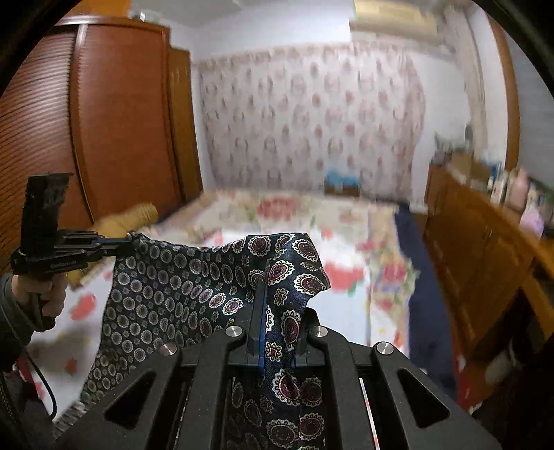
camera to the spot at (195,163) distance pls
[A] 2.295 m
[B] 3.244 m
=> [A] 2.295 m
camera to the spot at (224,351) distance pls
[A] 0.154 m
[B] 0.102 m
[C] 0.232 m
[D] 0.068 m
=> [D] 0.068 m
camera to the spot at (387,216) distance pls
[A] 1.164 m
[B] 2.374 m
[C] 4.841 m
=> [A] 1.164 m
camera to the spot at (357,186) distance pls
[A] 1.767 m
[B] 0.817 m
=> [A] 1.767 m
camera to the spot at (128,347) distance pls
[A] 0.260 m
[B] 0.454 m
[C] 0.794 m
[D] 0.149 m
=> [D] 0.149 m
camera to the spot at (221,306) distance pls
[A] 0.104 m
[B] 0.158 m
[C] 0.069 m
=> [B] 0.158 m
